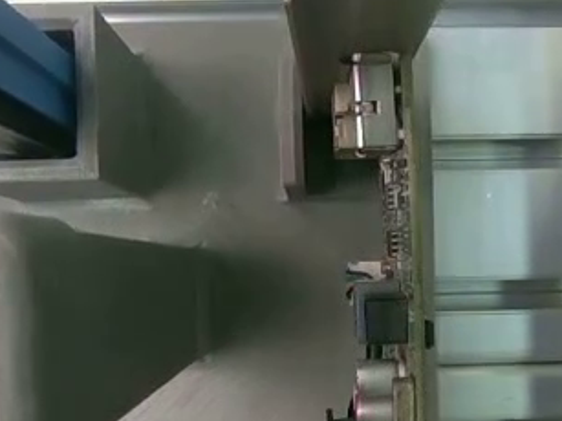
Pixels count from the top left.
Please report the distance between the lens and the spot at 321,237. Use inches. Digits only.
8
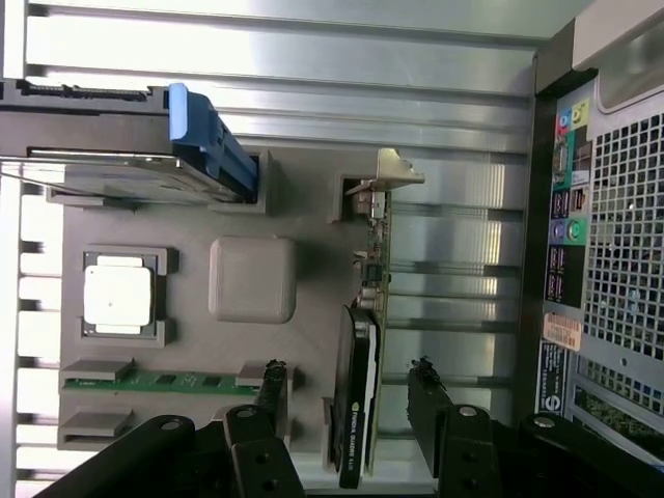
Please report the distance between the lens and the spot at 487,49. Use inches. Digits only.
11
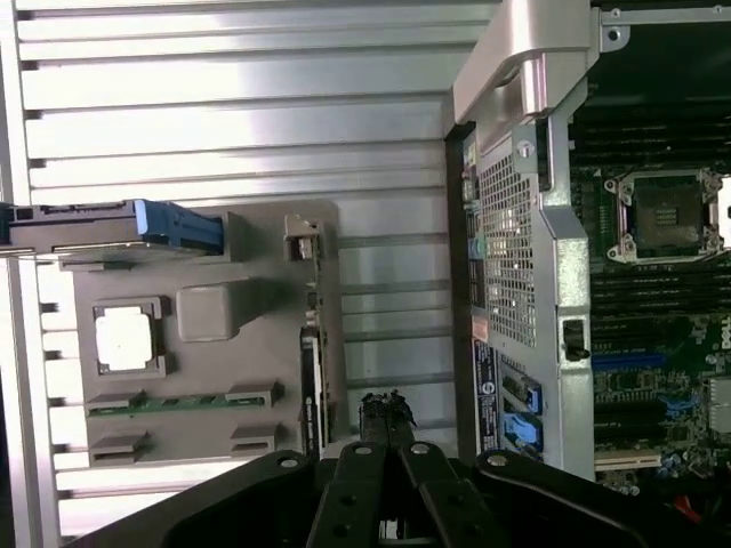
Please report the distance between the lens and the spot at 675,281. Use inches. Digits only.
14
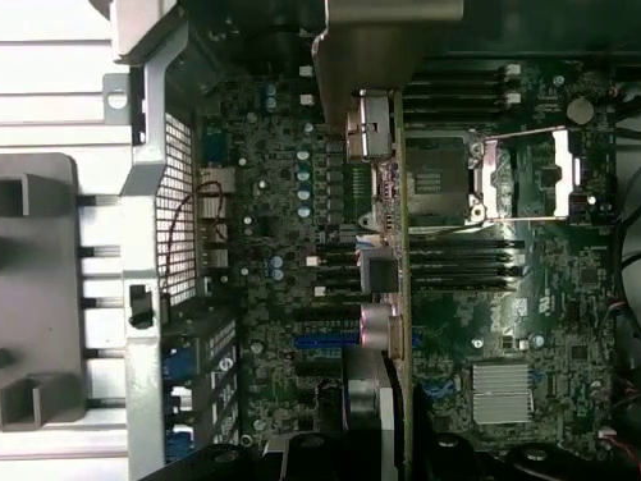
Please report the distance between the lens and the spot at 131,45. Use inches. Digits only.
9
